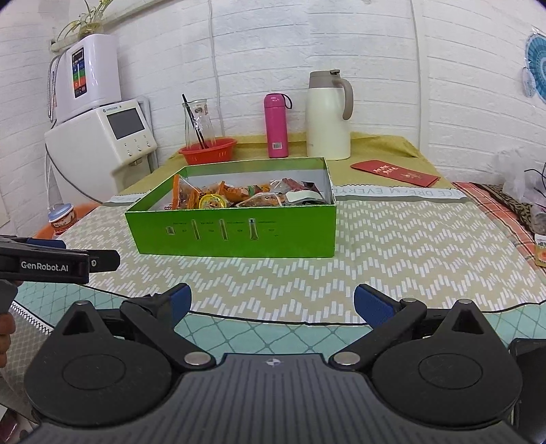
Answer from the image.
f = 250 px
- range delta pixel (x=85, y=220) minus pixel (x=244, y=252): 0.170 m
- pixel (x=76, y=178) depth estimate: 0.748 m
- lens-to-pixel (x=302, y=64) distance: 0.684 m
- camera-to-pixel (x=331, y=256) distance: 0.298 m
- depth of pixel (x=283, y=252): 0.303 m
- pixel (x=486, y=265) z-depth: 0.235 m
